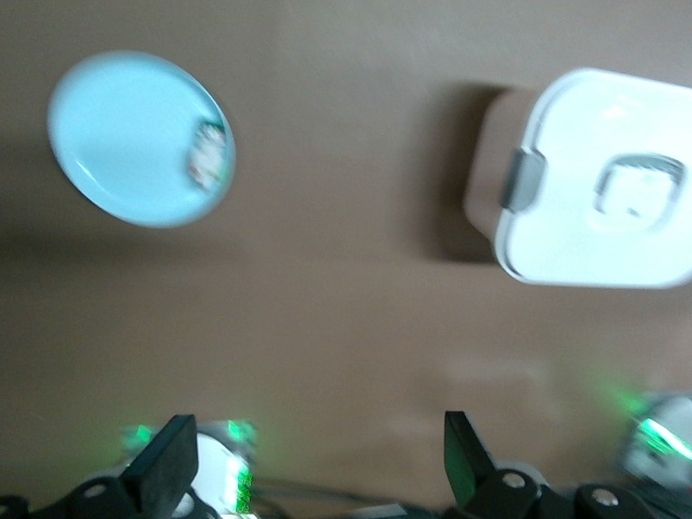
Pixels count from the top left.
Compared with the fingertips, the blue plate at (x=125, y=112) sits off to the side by 24.1 cm left.
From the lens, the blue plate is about 46.5 cm away.
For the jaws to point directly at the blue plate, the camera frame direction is up.
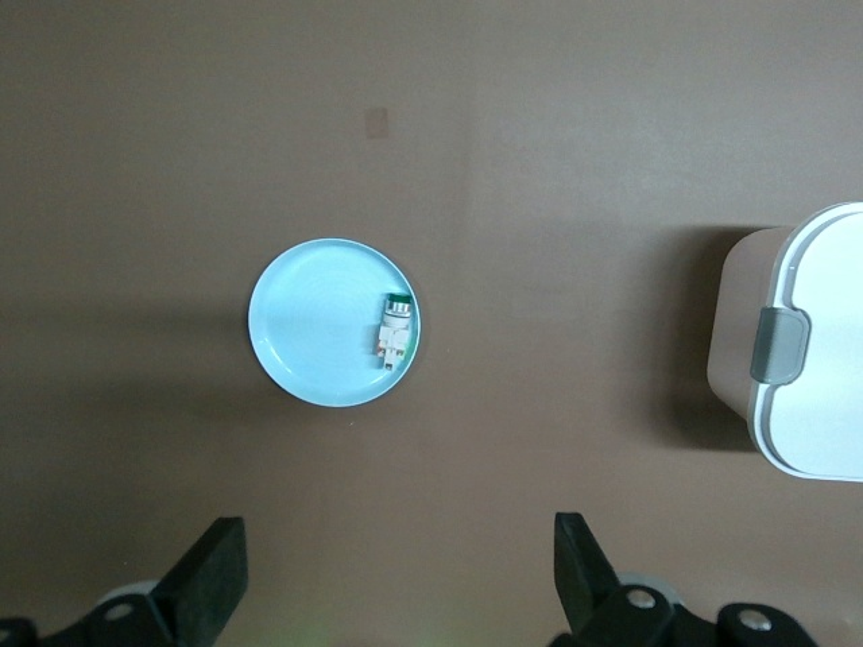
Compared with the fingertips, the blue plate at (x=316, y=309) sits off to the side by 12.2 cm left.
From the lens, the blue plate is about 57.3 cm away.
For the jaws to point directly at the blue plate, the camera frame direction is up.
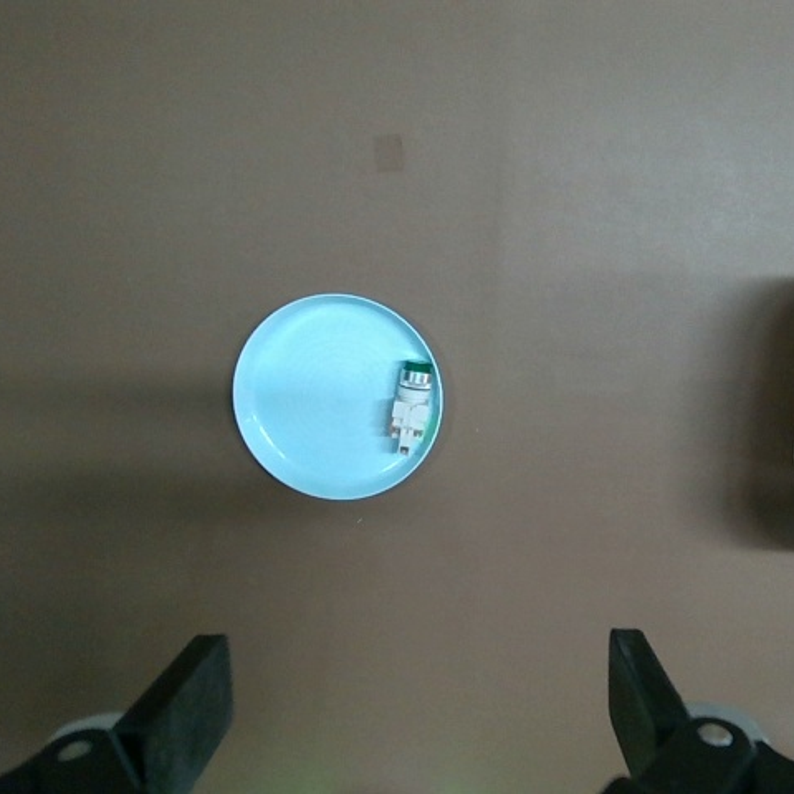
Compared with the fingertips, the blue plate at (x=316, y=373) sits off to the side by 12.2 cm left.
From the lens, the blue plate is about 57.4 cm away.
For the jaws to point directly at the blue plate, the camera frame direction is up.
